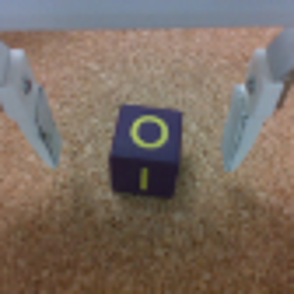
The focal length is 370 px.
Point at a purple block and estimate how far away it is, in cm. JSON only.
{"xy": [148, 155], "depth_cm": 17.6}
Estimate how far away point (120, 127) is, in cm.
18.5
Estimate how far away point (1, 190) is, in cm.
19.9
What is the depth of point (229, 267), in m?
0.180
